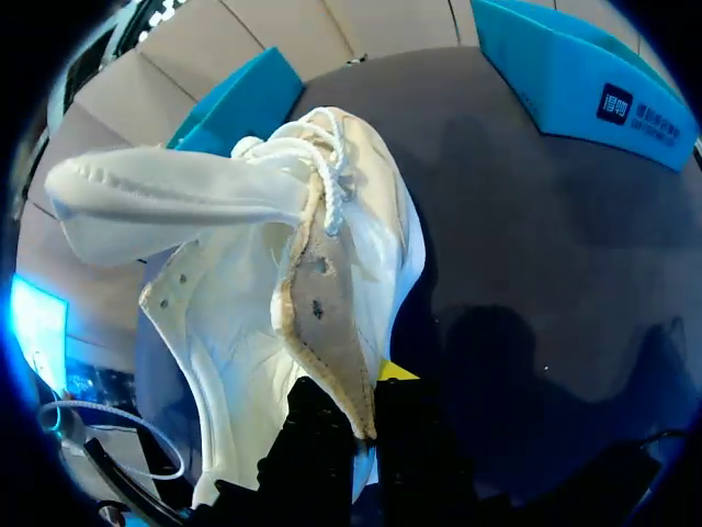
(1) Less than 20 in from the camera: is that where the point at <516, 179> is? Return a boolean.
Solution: true
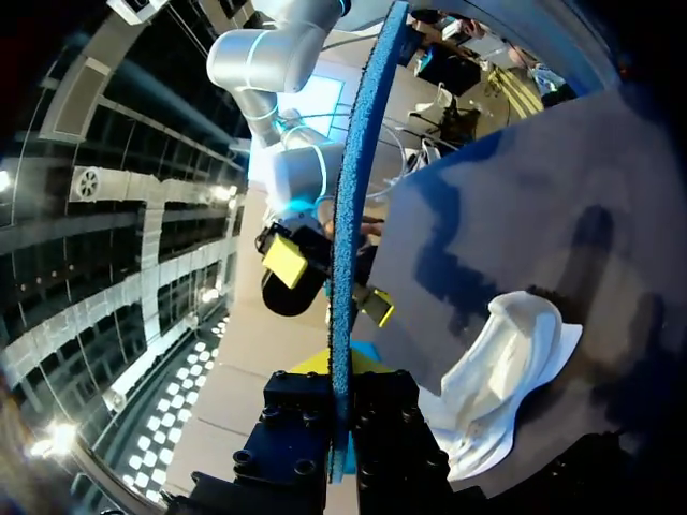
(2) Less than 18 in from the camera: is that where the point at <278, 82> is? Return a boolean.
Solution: true
